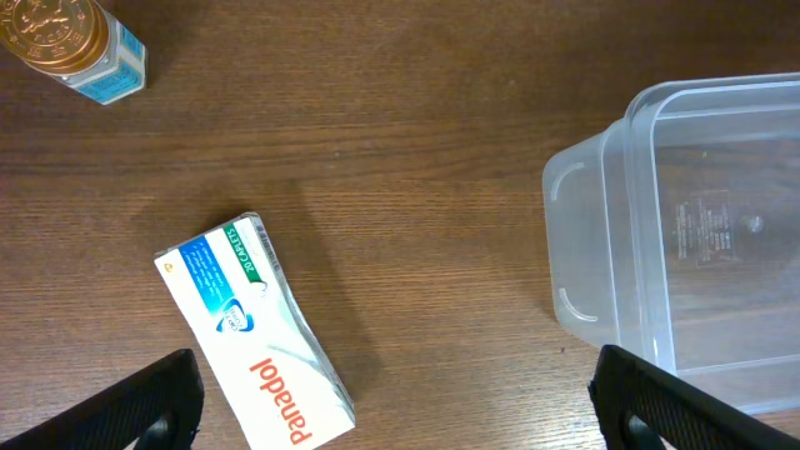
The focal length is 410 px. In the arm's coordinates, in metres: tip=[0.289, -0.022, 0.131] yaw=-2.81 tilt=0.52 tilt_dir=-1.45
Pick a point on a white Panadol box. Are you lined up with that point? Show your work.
White Panadol box: pixel (288, 398)
Where the gripper would land: (370, 295)
Offset right in the image ~ -0.041 m
Offset up in the image ~ -0.046 m
Image right, in the arm's axes = (cos(yaw), sin(yaw)) = (cos(-2.81), sin(-2.81)) = (-0.946, -0.326)
Image up, in the arm's axes = (-sin(yaw), cos(yaw)) = (0.326, -0.946)
Move = offset right * image right + offset up * image up = -0.041 * (-0.946, -0.326) + (-0.046) * (0.326, -0.946) = (0.024, 0.057) m
Goal = tip + move = (0.289, -0.022) + (0.024, 0.057) = (0.313, 0.035) m
Length of the move = sqrt(0.024**2 + 0.057**2) = 0.062 m
Lined up (within 0.02 m)? 0.062 >= 0.02, so no
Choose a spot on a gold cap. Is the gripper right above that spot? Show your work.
Gold cap: pixel (54, 30)
Where the gripper would land: (370, 295)
Offset right in the image ~ -0.137 m
Offset up in the image ~ 0.117 m
Image right, in the arm's axes = (cos(yaw), sin(yaw)) = (cos(-2.81), sin(-2.81)) = (-0.946, -0.326)
Image up, in the arm's axes = (-sin(yaw), cos(yaw)) = (0.326, -0.946)
Move = offset right * image right + offset up * image up = -0.137 * (-0.946, -0.326) + 0.117 * (0.326, -0.946) = (0.168, -0.066) m
Goal = tip + move = (0.289, -0.022) + (0.168, -0.066) = (0.457, -0.088) m
Length of the move = sqrt(0.168**2 + (-0.066)**2) = 0.180 m
Lined up (within 0.02 m)? 0.180 >= 0.02, so no
